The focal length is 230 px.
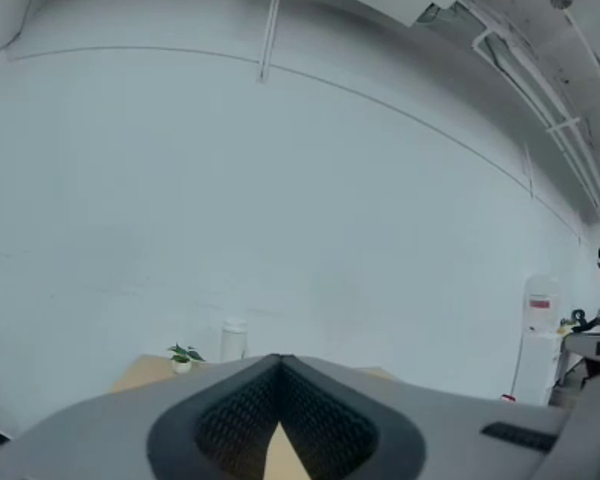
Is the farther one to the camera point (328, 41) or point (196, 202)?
point (328, 41)

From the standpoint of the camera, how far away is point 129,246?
69.4cm

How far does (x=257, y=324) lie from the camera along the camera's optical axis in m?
0.813

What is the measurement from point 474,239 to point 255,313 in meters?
1.392

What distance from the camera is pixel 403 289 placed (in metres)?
1.050

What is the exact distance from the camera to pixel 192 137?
2.673 ft

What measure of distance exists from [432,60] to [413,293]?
72.64 inches

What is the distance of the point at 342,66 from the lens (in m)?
1.125

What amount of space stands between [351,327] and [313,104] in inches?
40.87

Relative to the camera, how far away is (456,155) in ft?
4.407

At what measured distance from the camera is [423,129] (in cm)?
125.8

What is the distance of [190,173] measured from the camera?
0.798 meters

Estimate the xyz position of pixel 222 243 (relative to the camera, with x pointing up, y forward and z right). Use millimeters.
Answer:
(-13, 808, -283)

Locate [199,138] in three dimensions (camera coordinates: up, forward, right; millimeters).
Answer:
(410, 824, -394)

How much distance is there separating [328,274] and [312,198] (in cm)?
32.1

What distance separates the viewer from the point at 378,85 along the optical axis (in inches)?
46.95

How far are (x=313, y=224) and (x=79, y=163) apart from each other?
993 mm

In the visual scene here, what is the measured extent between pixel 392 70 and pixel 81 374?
7.426ft

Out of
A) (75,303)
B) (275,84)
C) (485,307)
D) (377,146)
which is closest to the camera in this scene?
(75,303)

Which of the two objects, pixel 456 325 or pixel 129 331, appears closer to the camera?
pixel 129 331

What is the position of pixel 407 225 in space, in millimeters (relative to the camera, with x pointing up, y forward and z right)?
(73, 1105, 538)

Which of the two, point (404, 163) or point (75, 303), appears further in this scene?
point (404, 163)

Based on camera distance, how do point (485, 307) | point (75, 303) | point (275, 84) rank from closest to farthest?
point (75, 303) < point (275, 84) < point (485, 307)
